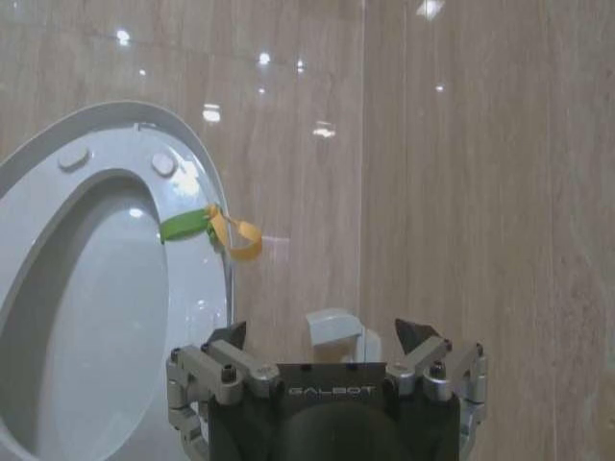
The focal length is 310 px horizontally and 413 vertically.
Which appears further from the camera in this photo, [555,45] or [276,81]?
[276,81]

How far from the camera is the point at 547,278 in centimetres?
29.6

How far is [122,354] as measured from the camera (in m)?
0.450

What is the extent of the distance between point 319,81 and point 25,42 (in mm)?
725

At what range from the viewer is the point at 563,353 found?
27.8 cm

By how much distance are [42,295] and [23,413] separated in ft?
0.394

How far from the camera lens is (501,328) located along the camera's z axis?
1.149 ft

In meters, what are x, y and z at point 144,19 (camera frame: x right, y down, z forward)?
(-0.431, -0.416, 0.789)

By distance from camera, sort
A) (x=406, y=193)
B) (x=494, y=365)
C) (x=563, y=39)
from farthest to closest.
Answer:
(x=406, y=193) → (x=494, y=365) → (x=563, y=39)

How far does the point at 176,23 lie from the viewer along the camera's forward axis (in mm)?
802

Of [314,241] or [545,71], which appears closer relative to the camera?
[545,71]

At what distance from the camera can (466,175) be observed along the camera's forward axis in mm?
418

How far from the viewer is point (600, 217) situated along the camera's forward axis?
0.829 ft

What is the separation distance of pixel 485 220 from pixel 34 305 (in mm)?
624

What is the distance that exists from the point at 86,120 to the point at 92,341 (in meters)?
0.282

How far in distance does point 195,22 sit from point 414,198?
2.193ft

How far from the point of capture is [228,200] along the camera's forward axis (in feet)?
2.635

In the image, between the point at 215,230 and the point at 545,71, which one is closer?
the point at 545,71

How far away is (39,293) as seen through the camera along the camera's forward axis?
44.1cm

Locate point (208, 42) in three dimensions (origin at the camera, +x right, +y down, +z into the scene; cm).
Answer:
(-27.4, -38.1, 81.4)

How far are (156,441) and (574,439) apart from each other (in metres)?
0.438

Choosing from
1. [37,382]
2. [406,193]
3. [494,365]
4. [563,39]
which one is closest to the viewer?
[563,39]

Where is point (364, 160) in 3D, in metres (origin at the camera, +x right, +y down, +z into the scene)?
(0.147, -0.151, 0.848)
